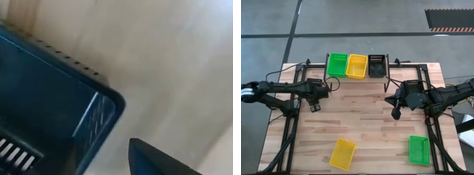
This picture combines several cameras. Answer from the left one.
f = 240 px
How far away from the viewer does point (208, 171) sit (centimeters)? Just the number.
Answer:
18.8
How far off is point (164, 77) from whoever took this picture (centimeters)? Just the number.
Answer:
17.2
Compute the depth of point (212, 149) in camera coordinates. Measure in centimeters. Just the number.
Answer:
18.2
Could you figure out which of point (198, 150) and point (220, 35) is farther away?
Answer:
point (198, 150)
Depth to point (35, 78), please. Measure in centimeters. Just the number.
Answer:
18.1
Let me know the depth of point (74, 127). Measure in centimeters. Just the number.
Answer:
18.9
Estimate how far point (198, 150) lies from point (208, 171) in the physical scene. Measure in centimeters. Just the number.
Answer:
1.9
